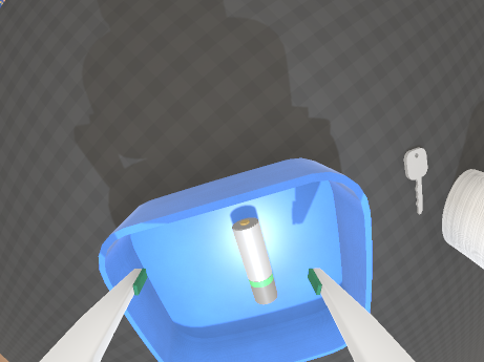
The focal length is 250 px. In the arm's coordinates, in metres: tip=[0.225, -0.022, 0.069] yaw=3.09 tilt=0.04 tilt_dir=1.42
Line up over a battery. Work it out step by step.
Battery: at (255, 259)
Going straight down, the gripper lands at: (227, 244)
Offset right in the image ~ 0.019 m
Offset up in the image ~ -0.002 m
Image right, in the arm's axes = (cos(yaw), sin(yaw)) = (cos(3.09), sin(3.09)) = (-0.999, 0.052)
Image up, in the arm's axes = (-sin(yaw), cos(yaw)) = (-0.052, -0.999)
Move = offset right * image right + offset up * image up = 0.019 * (-0.999, 0.052) + (-0.002) * (-0.052, -0.999) = (-0.019, 0.003) m
Goal = tip + move = (0.225, -0.022) + (-0.019, 0.003) = (0.206, -0.019) m
Distance to move = sqrt((-0.019)**2 + 0.003**2) = 0.019 m
Lined up before the move (within 0.02 m)? 0.019 < 0.02, so yes
